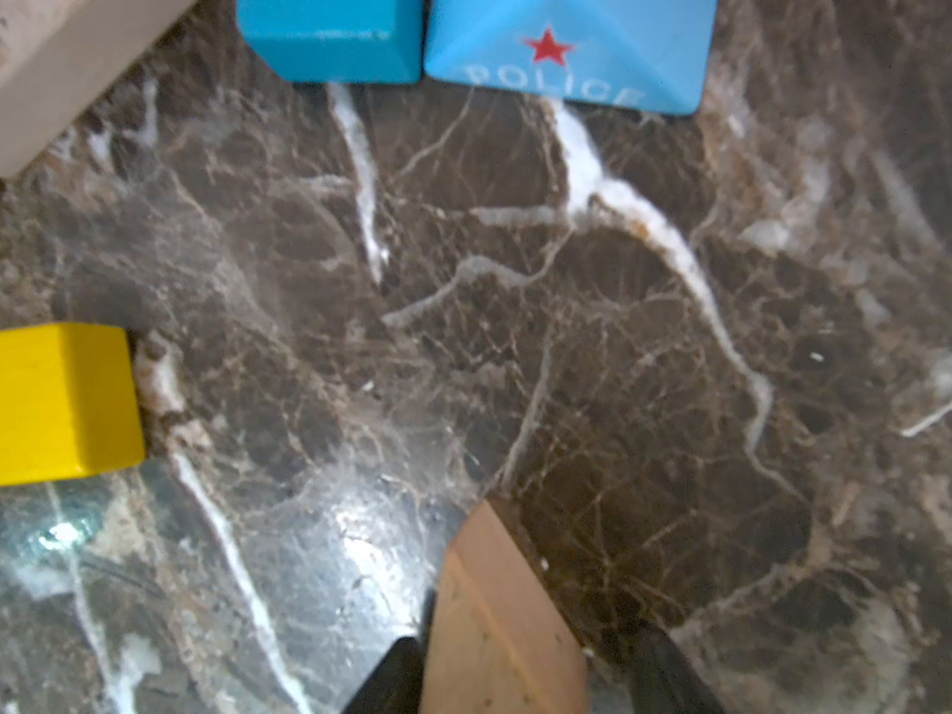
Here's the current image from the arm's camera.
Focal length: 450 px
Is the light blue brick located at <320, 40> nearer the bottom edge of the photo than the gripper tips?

No.

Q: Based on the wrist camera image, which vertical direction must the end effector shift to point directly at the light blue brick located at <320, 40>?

Up.

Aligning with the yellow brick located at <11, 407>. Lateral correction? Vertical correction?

Left: 4.1 in, up: 1.8 in.

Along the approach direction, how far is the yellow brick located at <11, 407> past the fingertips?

Approximately 0.6 in.

